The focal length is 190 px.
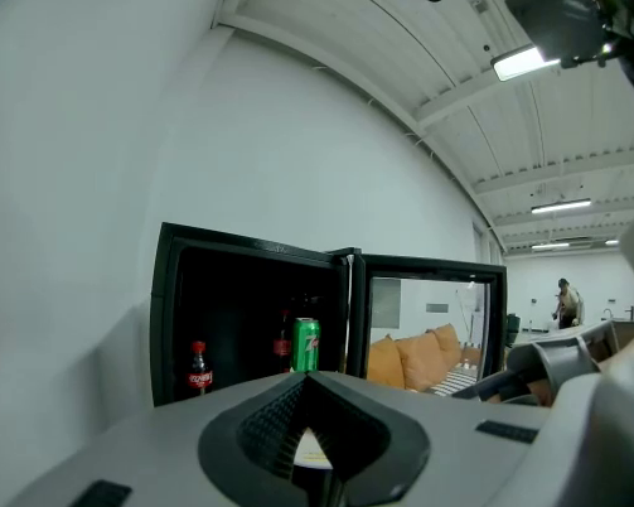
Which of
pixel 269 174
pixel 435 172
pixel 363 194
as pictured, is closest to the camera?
pixel 269 174

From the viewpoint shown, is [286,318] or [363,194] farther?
[363,194]

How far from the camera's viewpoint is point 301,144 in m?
1.01

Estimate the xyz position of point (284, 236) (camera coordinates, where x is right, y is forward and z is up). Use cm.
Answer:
(-15.1, 87.1, 8.0)

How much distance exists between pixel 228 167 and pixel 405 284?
828 millimetres

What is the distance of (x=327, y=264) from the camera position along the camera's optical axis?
38.2 centimetres

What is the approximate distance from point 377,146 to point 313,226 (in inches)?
38.69

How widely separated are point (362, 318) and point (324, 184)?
0.87 metres

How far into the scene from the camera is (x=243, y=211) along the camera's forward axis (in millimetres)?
781

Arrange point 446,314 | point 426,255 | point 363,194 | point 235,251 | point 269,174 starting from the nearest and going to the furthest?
point 235,251
point 446,314
point 269,174
point 363,194
point 426,255

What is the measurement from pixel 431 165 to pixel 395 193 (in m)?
1.04

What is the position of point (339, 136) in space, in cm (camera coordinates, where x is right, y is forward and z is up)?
(16.1, 119.6, 78.5)

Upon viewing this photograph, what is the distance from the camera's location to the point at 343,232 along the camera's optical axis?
1.07 m

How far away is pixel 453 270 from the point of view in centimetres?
36.9

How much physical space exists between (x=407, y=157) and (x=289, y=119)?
1225mm

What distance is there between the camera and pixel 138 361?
0.45m

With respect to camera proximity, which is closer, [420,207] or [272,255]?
[272,255]

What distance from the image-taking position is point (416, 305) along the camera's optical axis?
1.275ft

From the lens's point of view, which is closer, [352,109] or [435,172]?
[352,109]

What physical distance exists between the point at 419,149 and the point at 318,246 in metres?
1.79

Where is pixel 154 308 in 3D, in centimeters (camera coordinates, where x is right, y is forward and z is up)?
(-23.1, 20.8, -7.4)

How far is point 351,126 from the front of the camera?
4.220ft

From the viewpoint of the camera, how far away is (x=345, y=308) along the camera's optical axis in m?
0.39
